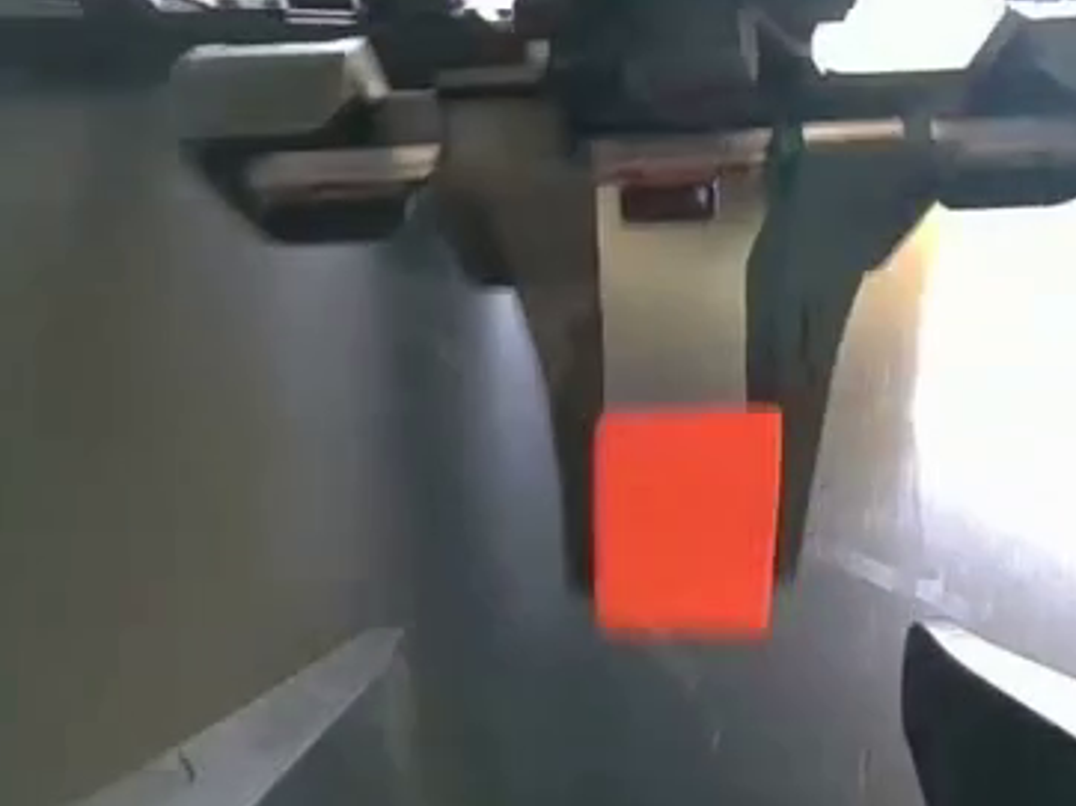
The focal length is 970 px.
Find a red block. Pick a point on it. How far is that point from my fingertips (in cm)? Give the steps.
Where the fingertips would meet: pixel (668, 666), depth ≈ 10.9 cm
Red block: pixel (688, 516), depth ≈ 16.1 cm
Forward = object depth − fingertip depth = 16.1 − 10.9 = 5.2 cm
Right of the fingertips ≈ 0.8 cm
Down from the fingertips ≈ -1.6 cm
Distance = √(forward² + right² + down²) = √(5.2² + 0.8² + (-1.6)²) = 5.5 cm
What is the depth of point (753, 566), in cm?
16.2
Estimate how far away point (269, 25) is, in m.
0.47
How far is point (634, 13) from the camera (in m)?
0.17
